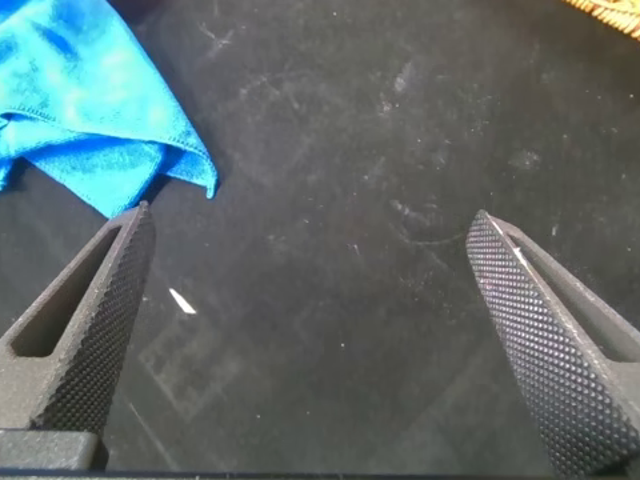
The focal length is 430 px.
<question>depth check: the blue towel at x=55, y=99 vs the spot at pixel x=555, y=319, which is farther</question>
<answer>The blue towel at x=55, y=99.</answer>
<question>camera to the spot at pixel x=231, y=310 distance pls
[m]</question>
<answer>0.244 m.</answer>
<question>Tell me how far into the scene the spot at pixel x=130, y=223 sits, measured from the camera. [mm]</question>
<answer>112 mm.</answer>
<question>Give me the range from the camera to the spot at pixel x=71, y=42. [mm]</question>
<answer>265 mm.</answer>
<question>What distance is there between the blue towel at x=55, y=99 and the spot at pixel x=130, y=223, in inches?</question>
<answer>7.7 in.</answer>
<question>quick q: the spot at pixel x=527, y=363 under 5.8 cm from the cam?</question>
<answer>No.</answer>
